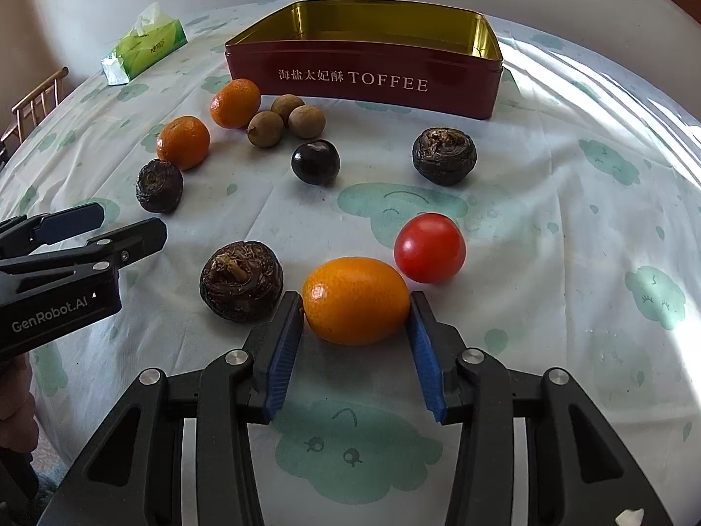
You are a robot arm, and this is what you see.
Question: How far does the camera sit from the small orange seen at x=183, y=142, in m? Answer in JSON.
Answer: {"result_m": 0.172}

Question: How far does the camera sit from the cherry tomato, in m? Answer in JSON.
Answer: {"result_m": 0.117}

Question: To pick up the cherry tomato, how wide is it across, in m? Answer in JSON.
Answer: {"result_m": 0.031}

Question: Judging from the image, how far is the cherry tomato seen at x=429, y=252 from the small orange seen at x=183, y=142, in m? Answer in JSON.
Answer: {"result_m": 0.167}

